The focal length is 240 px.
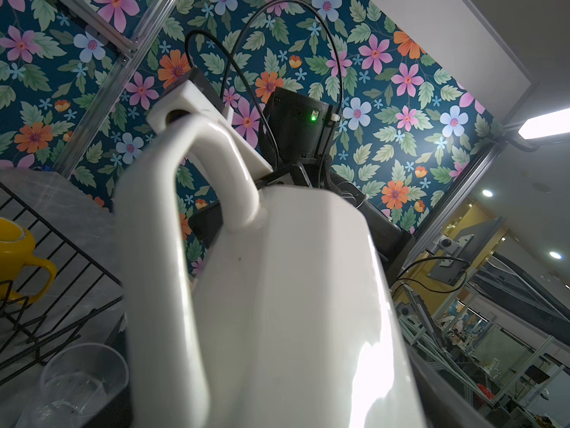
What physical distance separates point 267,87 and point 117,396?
0.79m

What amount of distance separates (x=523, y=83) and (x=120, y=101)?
1.34 metres

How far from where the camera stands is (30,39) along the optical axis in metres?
0.51

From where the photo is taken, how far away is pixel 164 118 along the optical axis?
0.481 ft

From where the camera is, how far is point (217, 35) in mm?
723

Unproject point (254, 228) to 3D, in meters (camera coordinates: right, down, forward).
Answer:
(-0.011, 0.005, 0.082)

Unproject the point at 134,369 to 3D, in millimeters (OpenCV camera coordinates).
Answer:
(-33, 32, 52)

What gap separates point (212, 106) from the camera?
16.1 cm

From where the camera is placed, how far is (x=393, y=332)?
6.9 cm

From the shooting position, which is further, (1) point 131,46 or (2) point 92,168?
(2) point 92,168

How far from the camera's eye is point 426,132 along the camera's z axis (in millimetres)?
743

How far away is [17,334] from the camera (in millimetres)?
338

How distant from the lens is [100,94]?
0.72 m

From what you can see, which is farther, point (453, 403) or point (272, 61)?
point (272, 61)

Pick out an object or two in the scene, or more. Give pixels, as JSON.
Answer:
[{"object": "dish rack", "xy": [78, 255]}]

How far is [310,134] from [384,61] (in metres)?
0.66

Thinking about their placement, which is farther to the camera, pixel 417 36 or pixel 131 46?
pixel 417 36

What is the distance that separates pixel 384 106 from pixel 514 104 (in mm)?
521
